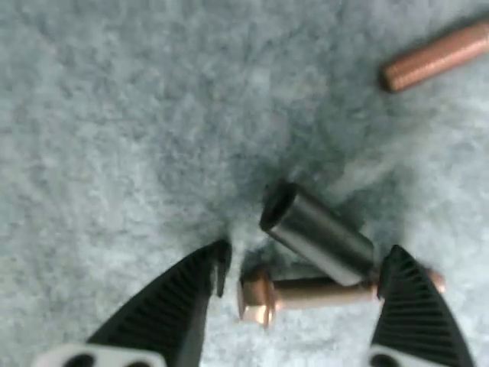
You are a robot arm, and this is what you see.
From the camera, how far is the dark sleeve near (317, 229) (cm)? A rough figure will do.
Its depth is about 10 centimetres.
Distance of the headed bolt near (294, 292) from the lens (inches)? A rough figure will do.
Roughly 4 inches from the viewpoint.
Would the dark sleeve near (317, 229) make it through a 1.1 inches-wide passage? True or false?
True.
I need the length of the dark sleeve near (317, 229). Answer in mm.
I'd put the dark sleeve near (317, 229) at 38 millimetres.
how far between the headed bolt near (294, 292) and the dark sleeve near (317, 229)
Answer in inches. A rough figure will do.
approx 1 inch
